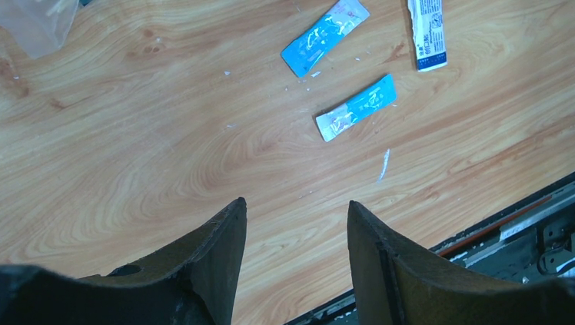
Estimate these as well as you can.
Prompt: Need to know the nearer one: the point at (x=298, y=17) or the point at (x=128, y=322).
Response: the point at (x=128, y=322)

Prompt: the depth at the point at (x=302, y=208)? [millimeters]
Response: ~296 mm

Prompt: In the actual world, the white strip at (x=427, y=24) is how far from the point at (x=48, y=177)? [millimeters]
Response: ~314 mm

Prompt: How far away does the point at (x=477, y=128) sit from the point where this was shot? [millimeters]
Response: ~323 mm

Prompt: I want the one farther from the camera, the point at (x=272, y=34) or the point at (x=259, y=317).
Response: the point at (x=259, y=317)

Prompt: Quick one: depth of the white strip at (x=427, y=24)? [millimeters]
Response: ~273 mm

Prompt: The point at (x=128, y=322) and the point at (x=477, y=128): distance? [millimeters]
Response: ~351 mm

